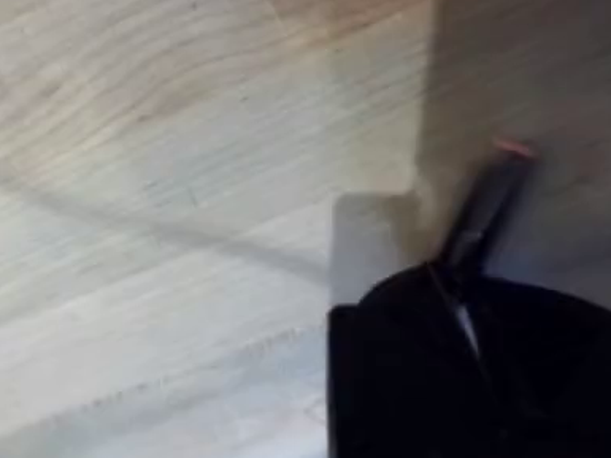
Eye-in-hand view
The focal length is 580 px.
Q: Along the viewing direction, how far away is the pen at <484, 219>? [centimeters] Answer in a sentence.
A: The pen at <484, 219> appears at a camera distance of 20.1 centimeters.
Q: Report the depth value at pixel <75, 365>. [centimeters] Answer in a sentence.
A: From the viewpoint of this photo, pixel <75, 365> is 23.1 centimeters away.
Q: Does pixel <227, 289> sit beyond the 30 centimeters mark from the camera? Write 1 for yes and 0 for no.
A: 0
Q: Out of pixel <426, 48> and pixel <2, 411>, which one is the farther away? Answer in a sentence.
A: Between pixel <426, 48> and pixel <2, 411>, the object deeper in the scene is pixel <2, 411>.
Q: Is the separation between pixel <411, 86> and the camera under 40 centimeters? Write 1 for yes and 0 for no.
A: 1
Q: What's the depth of pixel <191, 335> in this frame? [centimeters] Answer in a sentence.
A: From where the picture was taken, pixel <191, 335> is about 22.4 centimeters away.
